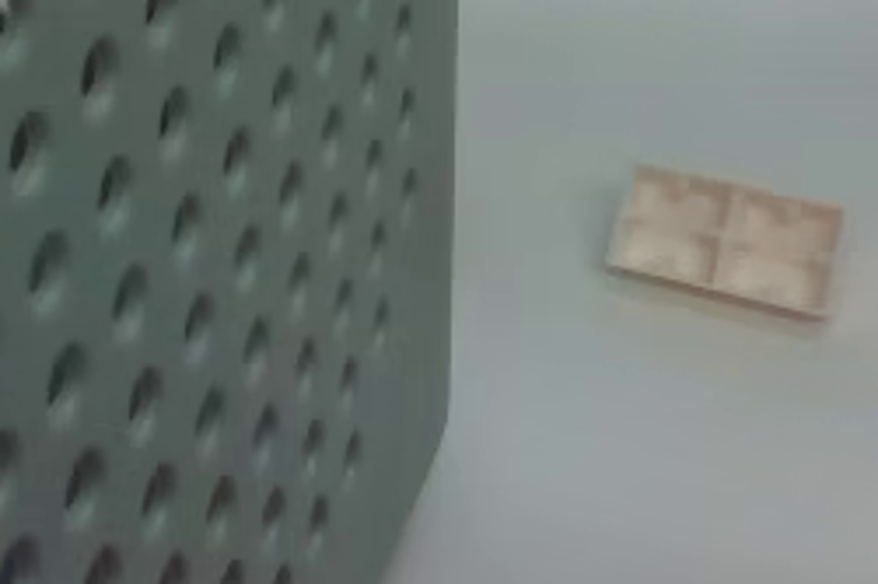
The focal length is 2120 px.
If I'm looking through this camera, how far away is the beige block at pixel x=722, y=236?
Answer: 30.3 cm.
